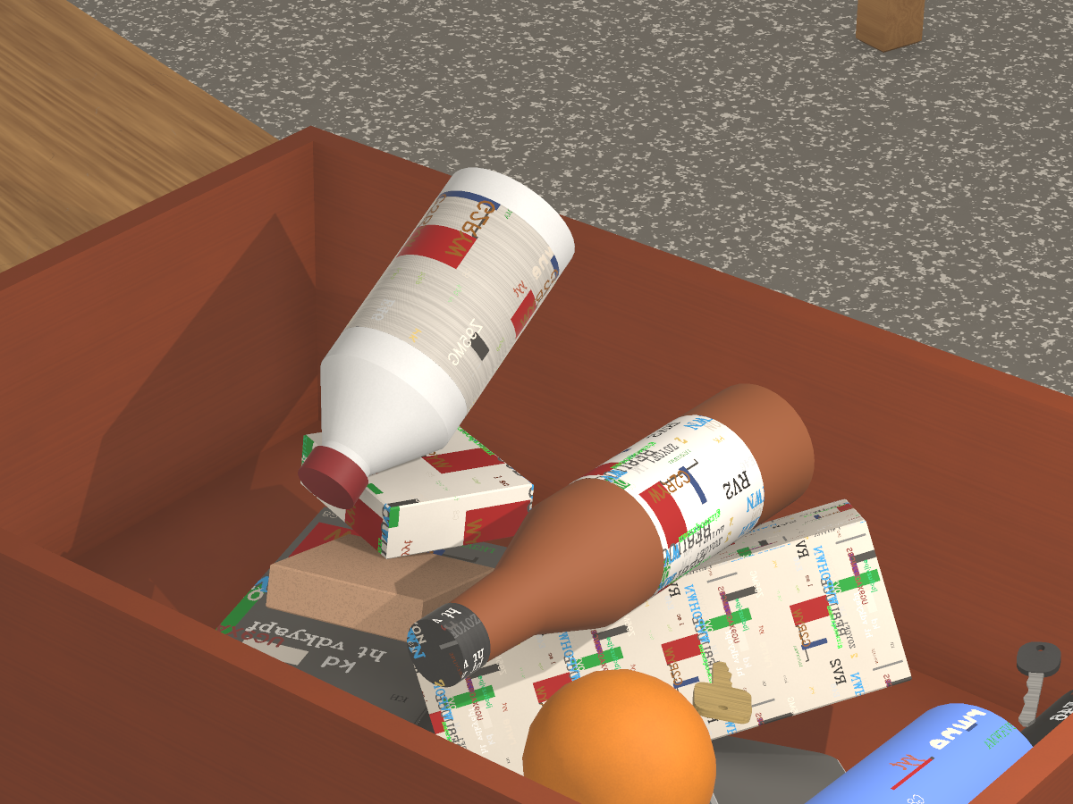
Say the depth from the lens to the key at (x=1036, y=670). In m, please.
1.46 metres
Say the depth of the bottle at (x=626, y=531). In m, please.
1.38 metres
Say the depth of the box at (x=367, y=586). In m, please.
1.46 metres
